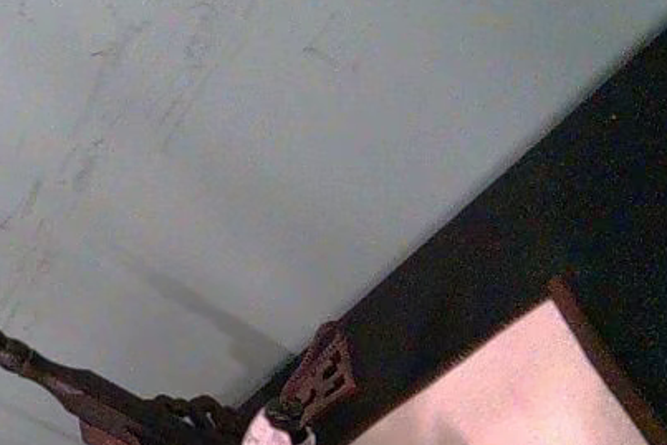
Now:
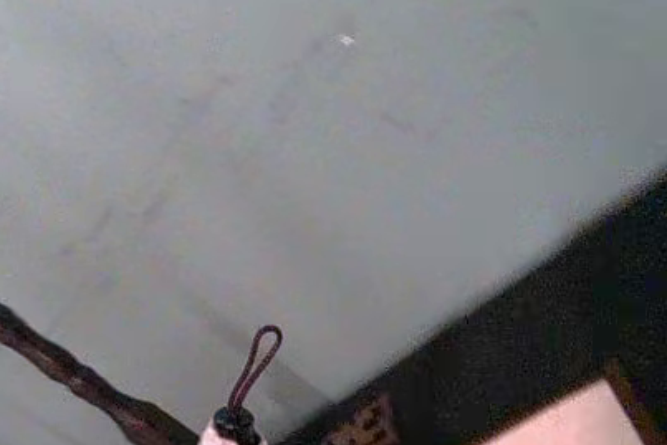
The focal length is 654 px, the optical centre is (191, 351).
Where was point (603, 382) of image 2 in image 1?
[549, 303]
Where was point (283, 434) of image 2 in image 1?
[247, 392]
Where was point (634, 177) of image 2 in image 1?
[571, 89]
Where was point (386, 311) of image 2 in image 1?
[335, 256]
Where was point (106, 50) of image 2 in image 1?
[7, 9]
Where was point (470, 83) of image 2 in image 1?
[390, 5]
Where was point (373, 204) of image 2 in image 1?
[306, 145]
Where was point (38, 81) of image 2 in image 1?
out of view
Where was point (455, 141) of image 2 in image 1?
[382, 69]
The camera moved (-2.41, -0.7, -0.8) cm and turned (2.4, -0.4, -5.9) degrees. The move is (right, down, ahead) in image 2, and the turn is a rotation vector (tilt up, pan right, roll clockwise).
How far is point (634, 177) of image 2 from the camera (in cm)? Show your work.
Same point in image 1: (571, 89)
Lens distortion: small
Corrected for the turn = (571, 89) rotated by (-2.4, 0.4, 5.9) degrees = (595, 159)
Parallax in x = 595 - 634 = -39 px
Pixels from centre = 595 - 191 = 404 px
Depth = (focal length * move right - pixels from centre * move ahead) / parallax = (654 * (-2.41) - 404 * (-0.8)) / (-39) = (-1576.14 - (-323.2)) / (-39) = -1252.94 / (-39) = 32.1 cm
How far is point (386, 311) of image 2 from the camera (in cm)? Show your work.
Same point in image 1: (335, 256)
Lens distortion: small
Corrected for the turn = (335, 256) rotated by (-2.4, 0.4, 5.9) degrees = (347, 299)
Parallax in x = 347 - 386 = -39 px
Pixels from centre = 347 - 191 = 156 px
Depth = (focal length * move right - pixels from centre * move ahead) / parallax = (654 * (-2.41) - 156 * (-0.8)) / (-39) = (-1576.14 - (-124.8)) / (-39) = -1451.34 / (-39) = 37.2 cm
